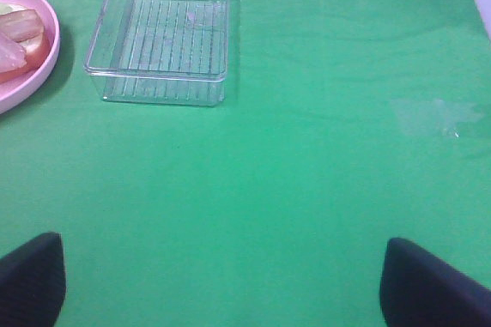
Input: Q: lateral offset of the plate at (3, 93) from the end effector's fingertips.
Output: Best guess: 21 cm left.
Input: Distance of the plate at (3, 93) from the lens?
Output: About 42 cm from the camera.
